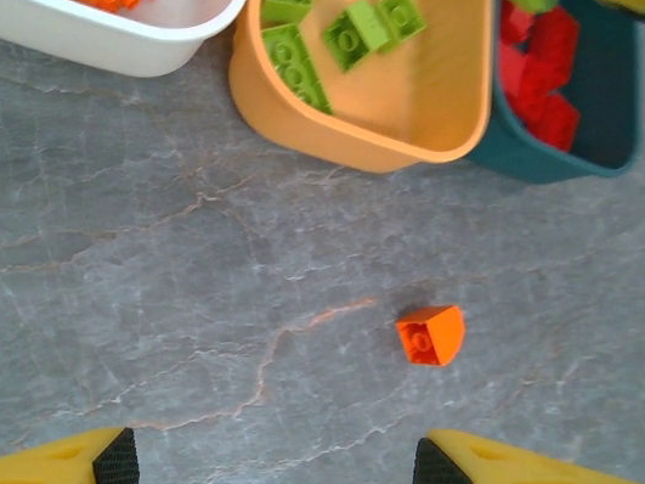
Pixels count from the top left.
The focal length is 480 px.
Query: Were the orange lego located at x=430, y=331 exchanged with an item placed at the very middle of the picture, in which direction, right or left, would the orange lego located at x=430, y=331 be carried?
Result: Left
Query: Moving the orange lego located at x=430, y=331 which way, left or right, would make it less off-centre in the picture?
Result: Left
